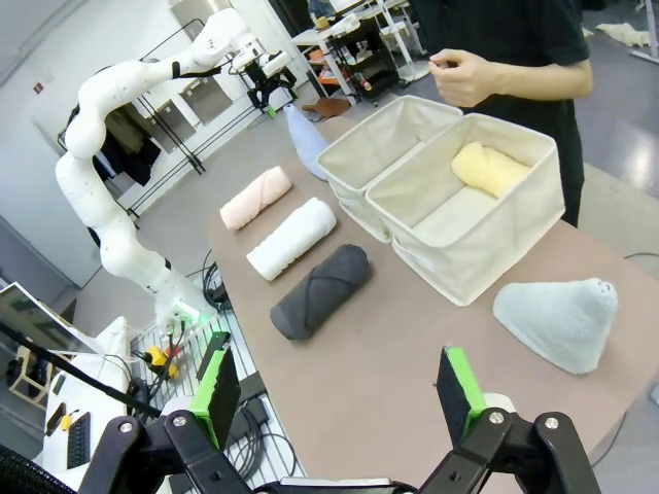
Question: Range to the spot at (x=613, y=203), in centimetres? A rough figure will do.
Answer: The camera is 143 cm from the spot at (x=613, y=203).

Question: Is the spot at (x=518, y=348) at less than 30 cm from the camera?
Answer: No.

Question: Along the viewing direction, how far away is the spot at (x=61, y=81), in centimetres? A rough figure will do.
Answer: 302 cm or so.

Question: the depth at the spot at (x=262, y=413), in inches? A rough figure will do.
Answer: 31 in or so.

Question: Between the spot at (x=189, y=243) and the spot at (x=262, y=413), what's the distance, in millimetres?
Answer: My estimate is 2595 mm.

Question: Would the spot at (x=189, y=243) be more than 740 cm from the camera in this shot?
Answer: No.

